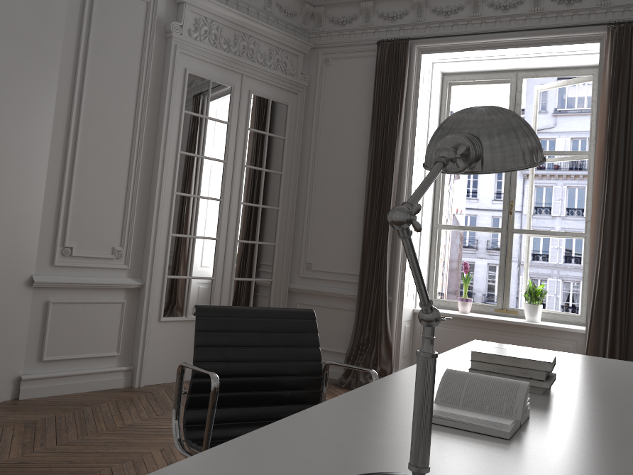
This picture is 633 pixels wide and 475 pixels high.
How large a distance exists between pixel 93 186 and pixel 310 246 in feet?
7.22

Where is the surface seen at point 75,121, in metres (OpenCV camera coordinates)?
(-1.71, -0.82, 4.40)

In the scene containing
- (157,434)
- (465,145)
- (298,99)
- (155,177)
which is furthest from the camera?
(298,99)

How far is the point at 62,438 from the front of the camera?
11.5ft

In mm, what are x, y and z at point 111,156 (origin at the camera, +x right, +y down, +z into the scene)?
(-1519, -601, 4622)

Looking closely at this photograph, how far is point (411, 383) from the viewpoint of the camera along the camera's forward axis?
2030 mm

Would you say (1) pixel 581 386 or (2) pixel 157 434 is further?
(2) pixel 157 434

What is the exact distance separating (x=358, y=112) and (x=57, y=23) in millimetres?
2740

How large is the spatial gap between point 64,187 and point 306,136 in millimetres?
2491

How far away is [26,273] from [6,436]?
3.74 feet

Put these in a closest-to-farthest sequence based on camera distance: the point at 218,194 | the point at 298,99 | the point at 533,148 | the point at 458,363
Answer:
the point at 533,148
the point at 458,363
the point at 218,194
the point at 298,99

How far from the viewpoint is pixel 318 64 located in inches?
239

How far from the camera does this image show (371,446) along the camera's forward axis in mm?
1334

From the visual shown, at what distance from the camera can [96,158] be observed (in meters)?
4.53

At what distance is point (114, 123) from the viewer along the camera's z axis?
4.62m

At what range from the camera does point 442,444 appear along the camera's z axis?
4.58 feet

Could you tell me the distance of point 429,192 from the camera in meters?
6.05

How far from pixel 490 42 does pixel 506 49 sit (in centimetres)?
14

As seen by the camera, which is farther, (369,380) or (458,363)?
(369,380)

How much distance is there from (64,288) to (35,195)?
27.0 inches

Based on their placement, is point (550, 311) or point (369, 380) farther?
point (550, 311)

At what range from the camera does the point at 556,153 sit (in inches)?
224

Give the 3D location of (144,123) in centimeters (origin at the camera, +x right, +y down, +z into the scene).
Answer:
(-133, -88, 479)
